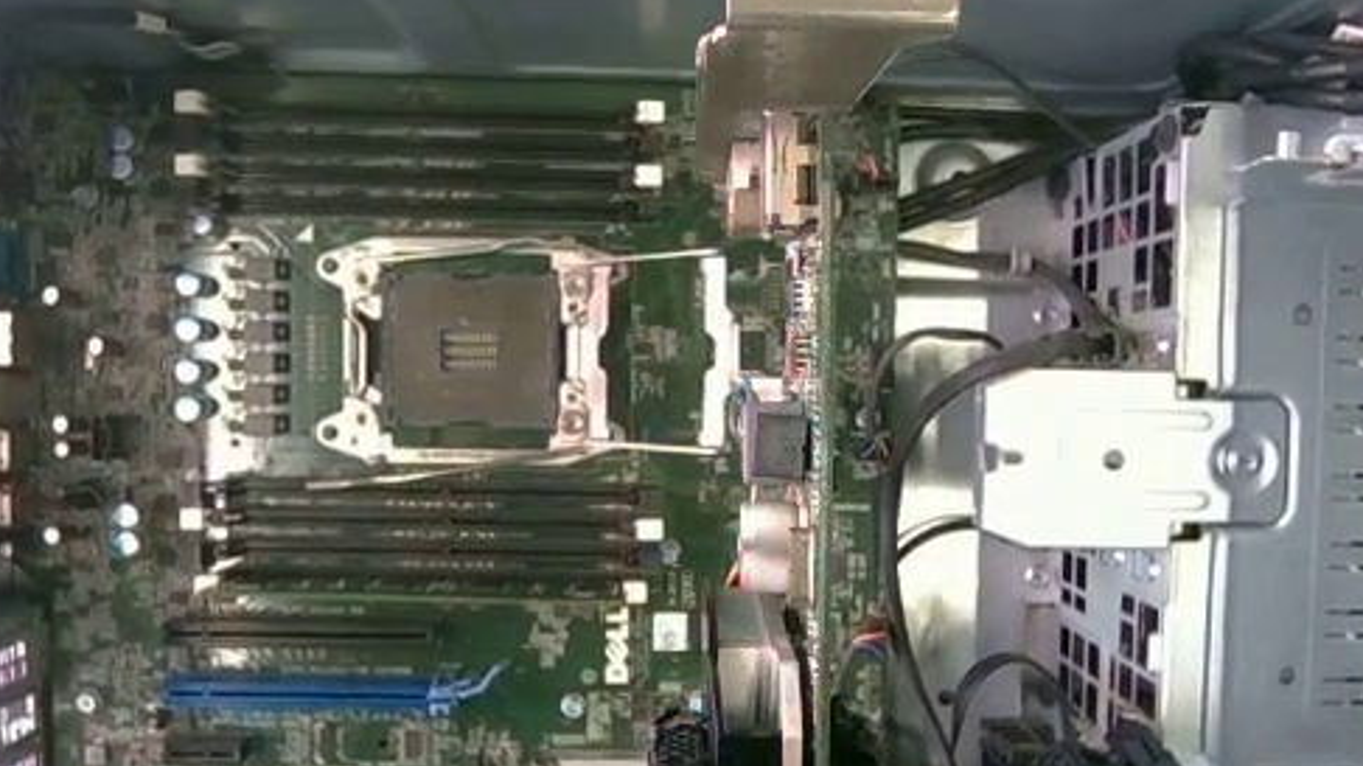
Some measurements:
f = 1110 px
**If the silver bracket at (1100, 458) were pushed straight toward the CPU socket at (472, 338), which way would it move from the camera's view, right or left?**
Left

**If a scanner bar swept this photo starting at its right side, which would it pass over sooner, the silver bracket or the CPU socket?**
The silver bracket

